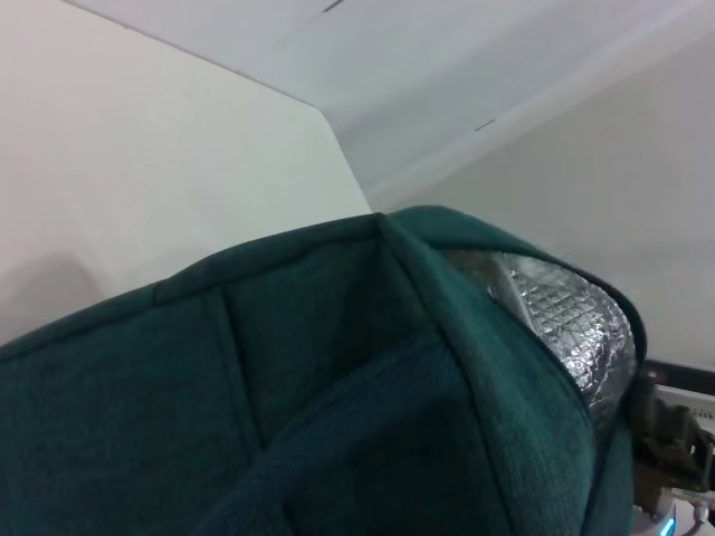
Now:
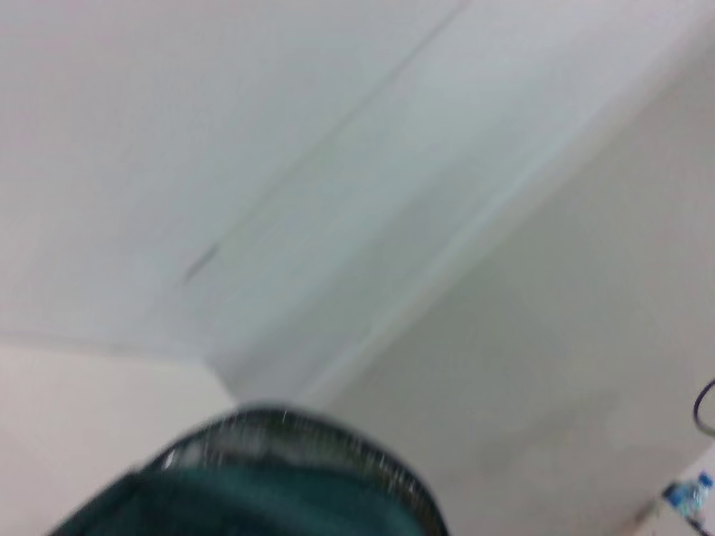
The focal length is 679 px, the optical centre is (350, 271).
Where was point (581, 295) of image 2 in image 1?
out of view
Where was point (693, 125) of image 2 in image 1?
out of view
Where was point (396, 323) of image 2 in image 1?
[523, 118]
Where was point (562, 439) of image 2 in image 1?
[656, 278]
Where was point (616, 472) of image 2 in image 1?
[699, 324]
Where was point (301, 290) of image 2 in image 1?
[441, 54]
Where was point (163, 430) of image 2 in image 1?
[275, 166]
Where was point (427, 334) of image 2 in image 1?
[551, 138]
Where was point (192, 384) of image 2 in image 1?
[308, 128]
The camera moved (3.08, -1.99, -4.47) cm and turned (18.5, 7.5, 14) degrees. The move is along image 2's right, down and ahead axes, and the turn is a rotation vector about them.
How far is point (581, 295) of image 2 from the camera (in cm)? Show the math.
In image 1: out of view, so can't triangulate
Depth by eye ≈ 150.6 cm
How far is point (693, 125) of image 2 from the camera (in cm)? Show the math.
In image 1: out of view, so can't triangulate
Depth by eye ≈ 146.7 cm
